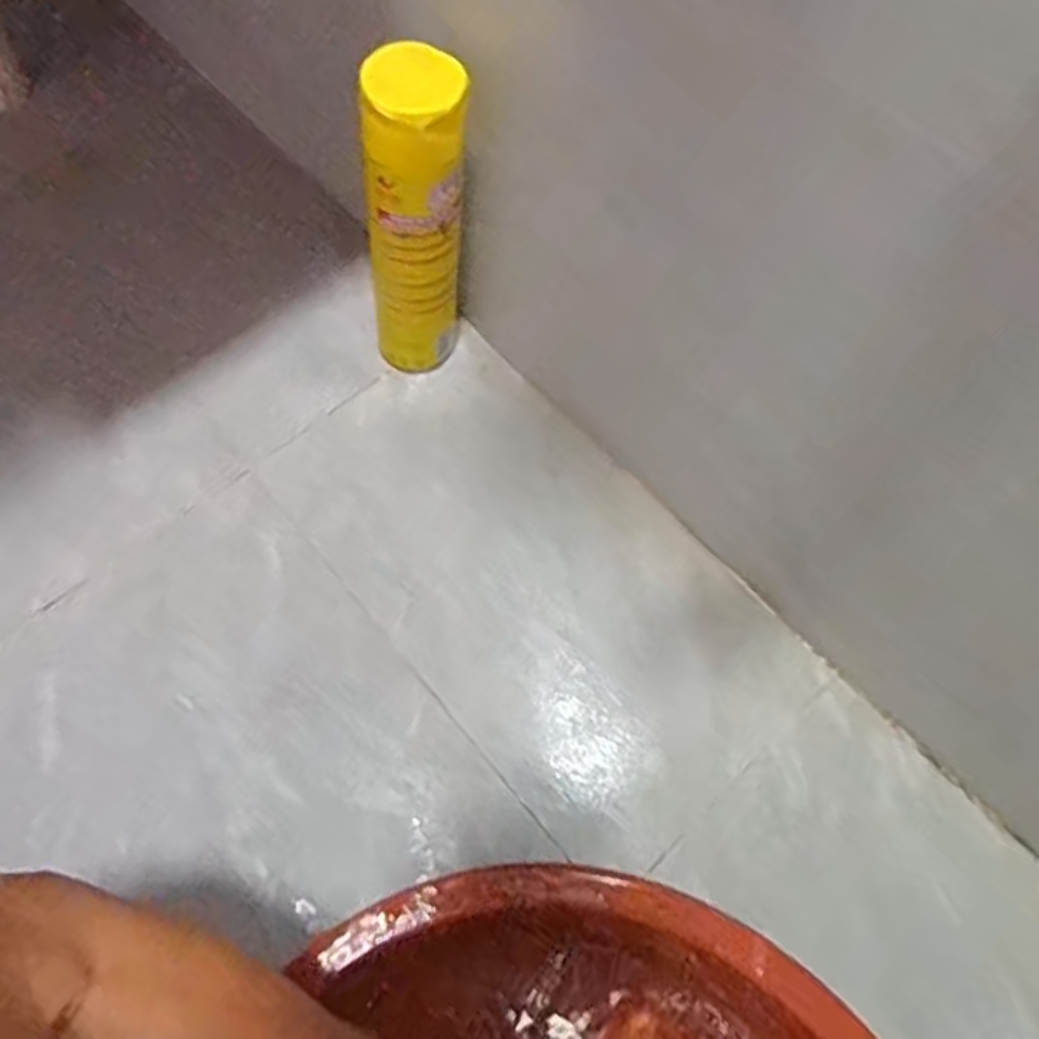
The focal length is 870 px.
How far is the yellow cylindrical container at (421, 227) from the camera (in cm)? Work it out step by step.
Opposite edges: (412, 40), (412, 373)
Actual size ≈ 23.3 cm
Size in the image = 373 − 40 = 333 px
Depth = focal length × actual size ÷ size in the image = 870 × 23.3 ÷ 333 = 60.9 cm
